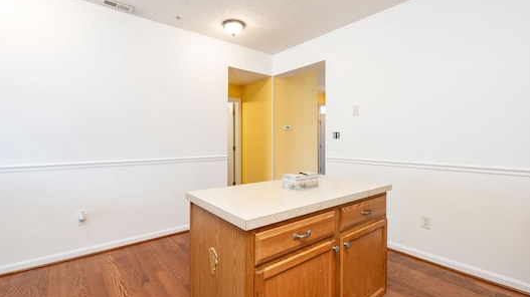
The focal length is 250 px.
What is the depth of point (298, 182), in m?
1.601
